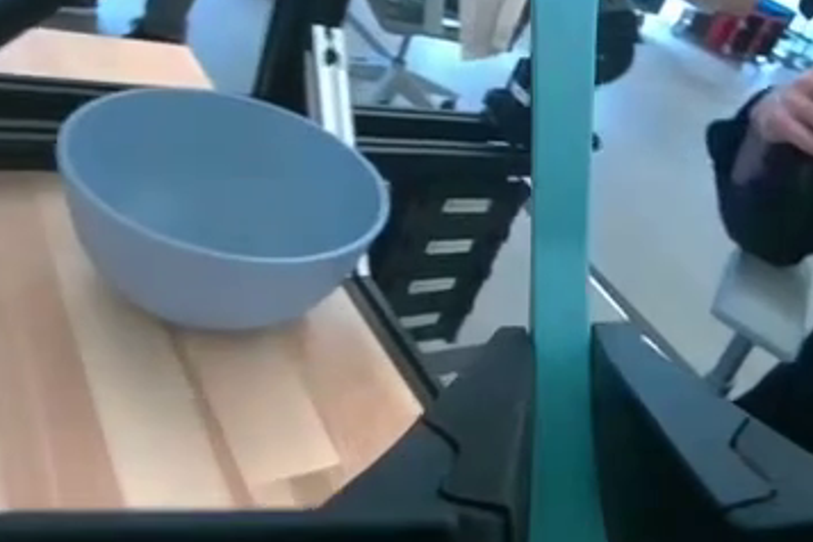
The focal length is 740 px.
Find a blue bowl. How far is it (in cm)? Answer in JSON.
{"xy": [228, 203], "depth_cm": 40.7}
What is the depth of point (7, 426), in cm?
27.8
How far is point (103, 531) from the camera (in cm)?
3.4
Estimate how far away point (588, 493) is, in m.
0.100
